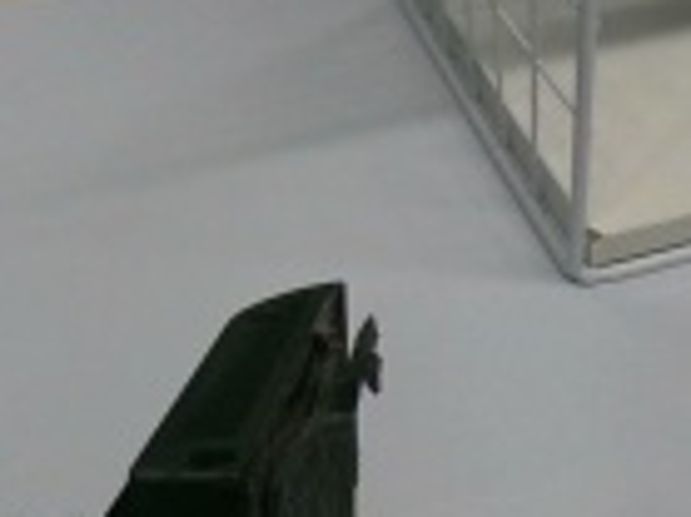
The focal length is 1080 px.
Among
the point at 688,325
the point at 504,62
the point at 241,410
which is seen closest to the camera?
the point at 241,410

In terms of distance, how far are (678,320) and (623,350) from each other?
1.6 cm

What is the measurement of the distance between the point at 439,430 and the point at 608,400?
38 millimetres

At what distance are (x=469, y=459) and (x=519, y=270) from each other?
61 millimetres

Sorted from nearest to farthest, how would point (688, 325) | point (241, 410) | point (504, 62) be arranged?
point (241, 410), point (688, 325), point (504, 62)

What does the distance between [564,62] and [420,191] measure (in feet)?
0.19

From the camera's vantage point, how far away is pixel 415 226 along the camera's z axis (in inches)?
11.31

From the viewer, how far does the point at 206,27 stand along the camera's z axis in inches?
14.77

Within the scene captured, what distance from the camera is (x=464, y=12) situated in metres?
0.34

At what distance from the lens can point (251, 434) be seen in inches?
3.17

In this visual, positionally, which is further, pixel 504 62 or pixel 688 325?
pixel 504 62

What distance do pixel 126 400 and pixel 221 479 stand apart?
185mm

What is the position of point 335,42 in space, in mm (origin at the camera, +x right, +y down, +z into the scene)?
(-2, -70, 360)

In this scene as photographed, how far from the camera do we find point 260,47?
0.36 metres

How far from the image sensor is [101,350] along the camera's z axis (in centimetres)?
26.8

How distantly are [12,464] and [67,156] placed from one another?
11.3cm

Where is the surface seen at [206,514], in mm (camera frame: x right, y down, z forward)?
(-9, 18, 75)

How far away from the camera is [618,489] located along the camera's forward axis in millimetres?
217

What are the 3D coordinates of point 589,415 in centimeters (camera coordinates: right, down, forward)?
(5.4, 3.5, 23.3)

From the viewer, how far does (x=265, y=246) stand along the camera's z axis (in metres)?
0.29

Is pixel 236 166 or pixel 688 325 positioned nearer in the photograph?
pixel 688 325

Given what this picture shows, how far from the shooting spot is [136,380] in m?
0.26
